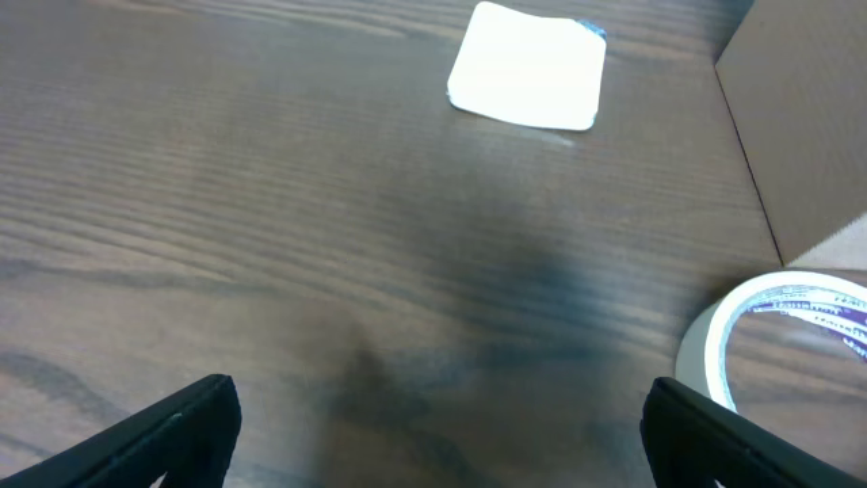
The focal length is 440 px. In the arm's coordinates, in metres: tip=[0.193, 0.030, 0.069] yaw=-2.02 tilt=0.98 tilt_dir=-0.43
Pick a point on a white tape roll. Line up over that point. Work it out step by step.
White tape roll: pixel (814, 297)
Where the gripper would land: (436, 441)
Gap right in the image ≈ 0.148 m
Gap up in the image ≈ 0.050 m
Image right, in the arm's axes = (cos(yaw), sin(yaw)) = (cos(-2.02), sin(-2.02)) = (-0.434, -0.901)
Image up, in the arm's axes = (-sin(yaw), cos(yaw)) = (0.901, -0.434)
Move = gap right · image right + gap up · image up = 0.148 · (-0.434, -0.901) + 0.050 · (0.901, -0.434) = (-0.019, -0.155) m
New position = tip + move = (0.193, 0.030) + (-0.019, -0.155) = (0.174, -0.125) m
Distance to move = √((-0.019)² + (-0.155)²) = 0.156 m
Already lined up (within 0.02 m)? 0.156 ≥ 0.02, so no
